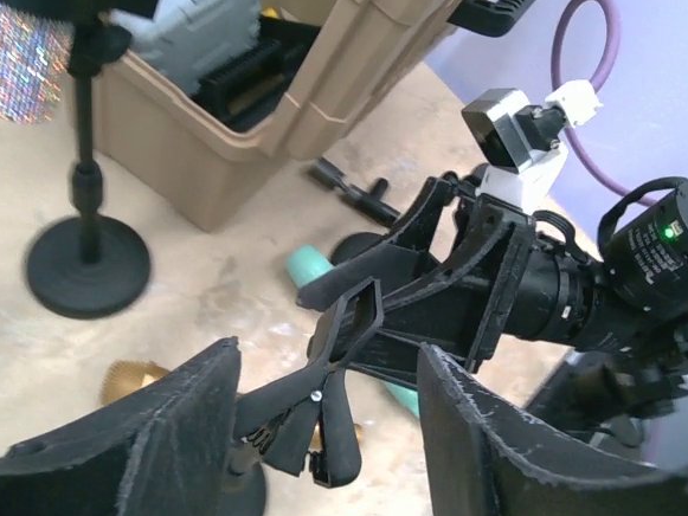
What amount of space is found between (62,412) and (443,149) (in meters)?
0.613

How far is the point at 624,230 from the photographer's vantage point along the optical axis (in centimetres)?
28.1

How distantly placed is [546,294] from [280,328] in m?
0.315

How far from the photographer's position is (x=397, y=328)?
0.255 metres

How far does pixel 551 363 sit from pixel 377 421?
0.270 m

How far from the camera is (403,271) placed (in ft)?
1.084

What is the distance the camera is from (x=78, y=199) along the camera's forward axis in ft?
1.294

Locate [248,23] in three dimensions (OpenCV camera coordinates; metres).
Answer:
(-0.116, -0.286, 0.624)

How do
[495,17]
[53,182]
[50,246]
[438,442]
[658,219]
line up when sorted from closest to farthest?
[438,442] → [658,219] → [495,17] → [50,246] → [53,182]

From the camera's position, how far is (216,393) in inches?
4.61

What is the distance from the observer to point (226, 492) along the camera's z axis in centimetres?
41.8

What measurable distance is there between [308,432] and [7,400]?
0.358 meters

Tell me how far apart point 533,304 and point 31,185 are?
490 mm

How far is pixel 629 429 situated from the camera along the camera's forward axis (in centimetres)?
59.5

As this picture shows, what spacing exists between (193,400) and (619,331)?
27.9 centimetres

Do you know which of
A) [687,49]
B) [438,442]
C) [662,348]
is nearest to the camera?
[438,442]

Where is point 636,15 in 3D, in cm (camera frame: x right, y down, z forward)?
(39.6, -32.7, 67.7)

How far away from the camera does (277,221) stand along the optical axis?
1.988 ft

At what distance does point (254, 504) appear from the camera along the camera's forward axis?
43.3 cm

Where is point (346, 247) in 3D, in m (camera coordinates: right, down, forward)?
(0.003, -0.012, 0.609)

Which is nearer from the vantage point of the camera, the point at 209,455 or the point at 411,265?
the point at 209,455

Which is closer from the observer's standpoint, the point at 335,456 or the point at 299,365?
the point at 335,456

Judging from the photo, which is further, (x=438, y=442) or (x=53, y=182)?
(x=53, y=182)
